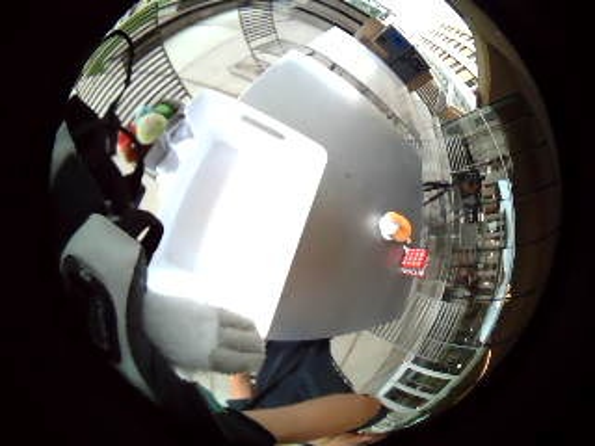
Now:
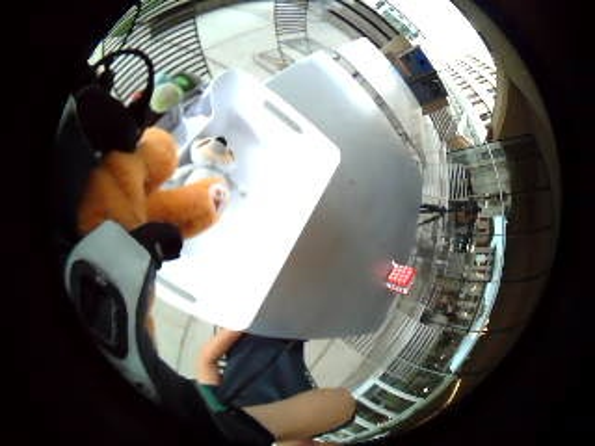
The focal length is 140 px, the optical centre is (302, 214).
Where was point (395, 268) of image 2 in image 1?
[407, 252]
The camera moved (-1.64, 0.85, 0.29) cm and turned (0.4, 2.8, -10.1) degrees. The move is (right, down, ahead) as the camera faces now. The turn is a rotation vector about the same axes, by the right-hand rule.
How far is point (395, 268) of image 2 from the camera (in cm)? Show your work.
Same point in image 1: (407, 252)
Lens distortion: too large to triangulate
Depth ≈ 51.1 cm
